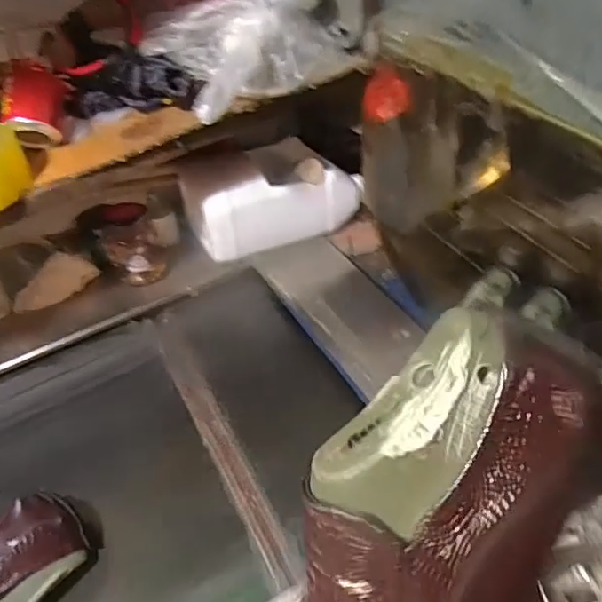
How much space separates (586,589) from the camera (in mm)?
498

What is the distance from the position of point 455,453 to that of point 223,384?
64.1cm

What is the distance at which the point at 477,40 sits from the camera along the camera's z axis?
0.599 m

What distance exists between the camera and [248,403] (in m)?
0.846

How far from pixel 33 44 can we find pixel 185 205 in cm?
32.2

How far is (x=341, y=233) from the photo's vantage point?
959mm

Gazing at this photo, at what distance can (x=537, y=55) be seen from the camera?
1.761 feet

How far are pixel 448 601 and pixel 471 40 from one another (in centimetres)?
57.3

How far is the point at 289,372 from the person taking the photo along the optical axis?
2.804 feet

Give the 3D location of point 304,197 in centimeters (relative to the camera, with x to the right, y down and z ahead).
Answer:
(0.5, -16.8, 88.9)

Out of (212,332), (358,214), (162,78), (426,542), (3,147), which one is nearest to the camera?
(426,542)

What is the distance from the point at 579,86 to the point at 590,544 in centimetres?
44.0

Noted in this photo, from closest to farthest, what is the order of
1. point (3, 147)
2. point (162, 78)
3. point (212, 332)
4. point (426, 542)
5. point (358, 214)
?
point (426, 542), point (3, 147), point (162, 78), point (212, 332), point (358, 214)

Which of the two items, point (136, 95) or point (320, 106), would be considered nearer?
point (136, 95)

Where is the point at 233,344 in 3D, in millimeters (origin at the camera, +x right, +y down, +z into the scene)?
(-105, 69, 856)

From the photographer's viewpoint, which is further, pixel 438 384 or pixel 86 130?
pixel 86 130

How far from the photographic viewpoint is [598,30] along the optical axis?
470mm

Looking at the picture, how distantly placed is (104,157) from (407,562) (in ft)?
1.961

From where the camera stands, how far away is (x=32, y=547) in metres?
0.559

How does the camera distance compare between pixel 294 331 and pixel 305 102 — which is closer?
pixel 294 331

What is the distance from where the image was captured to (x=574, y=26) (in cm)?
48.6

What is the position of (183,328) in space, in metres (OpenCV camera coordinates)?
(-0.182, 0.043, 0.846)

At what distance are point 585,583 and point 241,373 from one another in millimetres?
520
